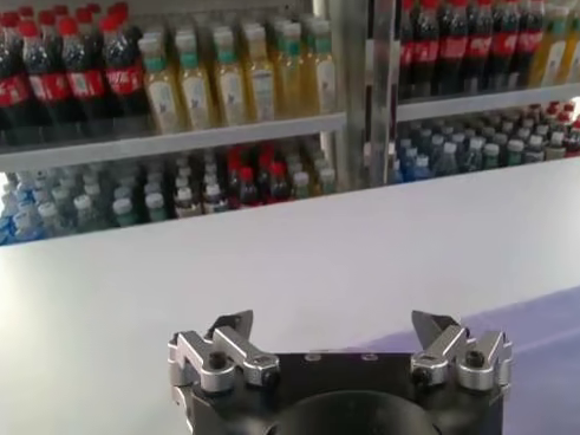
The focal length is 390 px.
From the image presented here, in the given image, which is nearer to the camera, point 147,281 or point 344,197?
point 147,281

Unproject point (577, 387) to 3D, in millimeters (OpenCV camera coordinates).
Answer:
(166, 98, 214)

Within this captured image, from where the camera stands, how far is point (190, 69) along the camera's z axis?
83.3cm

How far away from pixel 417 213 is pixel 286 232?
13.2cm

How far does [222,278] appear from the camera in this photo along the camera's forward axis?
31.8 centimetres

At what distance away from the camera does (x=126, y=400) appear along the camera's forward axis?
231mm

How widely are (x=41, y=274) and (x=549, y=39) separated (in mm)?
1180

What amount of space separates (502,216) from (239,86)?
652 mm

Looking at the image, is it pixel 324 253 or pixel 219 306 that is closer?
pixel 219 306

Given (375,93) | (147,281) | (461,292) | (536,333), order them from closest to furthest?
(536,333) → (461,292) → (147,281) → (375,93)

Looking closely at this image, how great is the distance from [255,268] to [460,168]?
0.92 meters

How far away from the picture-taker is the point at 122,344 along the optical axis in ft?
0.88

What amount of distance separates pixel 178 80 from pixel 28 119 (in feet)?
1.02

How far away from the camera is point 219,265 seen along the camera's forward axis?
334 millimetres

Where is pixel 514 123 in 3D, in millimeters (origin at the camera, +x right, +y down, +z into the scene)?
(718, -300, 1208)

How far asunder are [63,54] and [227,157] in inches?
15.98

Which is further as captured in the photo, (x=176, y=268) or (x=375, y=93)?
(x=375, y=93)

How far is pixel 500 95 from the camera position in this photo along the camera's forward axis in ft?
3.17

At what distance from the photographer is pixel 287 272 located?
320mm

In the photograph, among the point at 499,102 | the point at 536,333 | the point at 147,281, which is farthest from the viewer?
the point at 499,102

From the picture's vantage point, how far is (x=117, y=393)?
0.772ft

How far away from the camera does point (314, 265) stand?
1.066ft

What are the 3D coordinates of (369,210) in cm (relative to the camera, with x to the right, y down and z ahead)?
(8.1, -0.6, 39.4)
